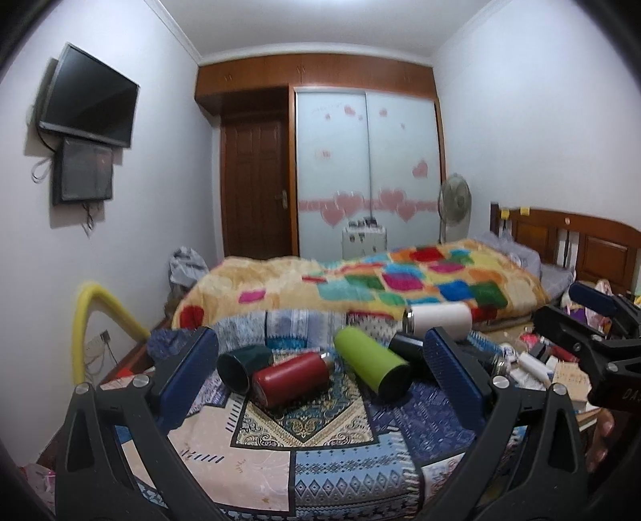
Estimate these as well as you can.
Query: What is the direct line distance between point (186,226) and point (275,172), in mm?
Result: approximately 1214 millimetres
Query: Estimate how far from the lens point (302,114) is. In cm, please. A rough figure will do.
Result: approximately 205 centimetres
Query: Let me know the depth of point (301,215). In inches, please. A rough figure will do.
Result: approximately 89 inches
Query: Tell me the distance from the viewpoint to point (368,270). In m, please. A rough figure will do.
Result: approximately 1.00 metres
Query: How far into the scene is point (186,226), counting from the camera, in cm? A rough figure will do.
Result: approximately 201 centimetres
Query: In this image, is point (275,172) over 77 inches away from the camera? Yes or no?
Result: yes
